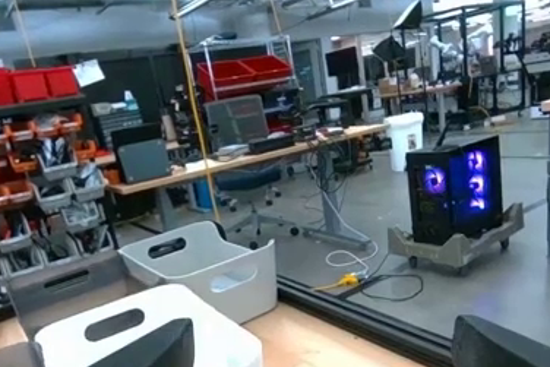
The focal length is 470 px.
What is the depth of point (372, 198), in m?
3.865
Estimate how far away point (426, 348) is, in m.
0.423
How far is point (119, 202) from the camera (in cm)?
274.3
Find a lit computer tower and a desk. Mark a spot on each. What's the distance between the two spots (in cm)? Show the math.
Lit computer tower: pixel (461, 186), depth ≈ 250.0 cm
Desk: pixel (288, 149), depth ≈ 268.5 cm
Gap in the image plane ≈ 94.2 cm
Depth gap = 268.5 - 250.0 = 18.5 cm
Total distance = sqrt(gap in the image plane^2 + depth gap^2) = sqrt(94.2^2 + 18.5^2) = 96.0 cm
